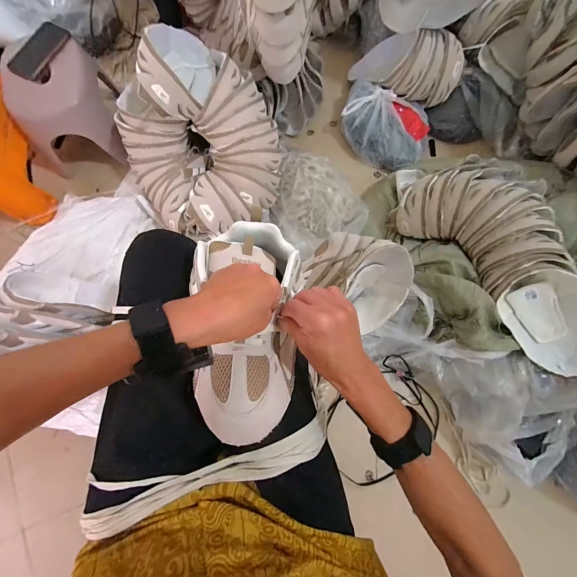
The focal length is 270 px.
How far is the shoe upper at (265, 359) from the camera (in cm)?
30.4
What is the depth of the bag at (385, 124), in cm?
79.8
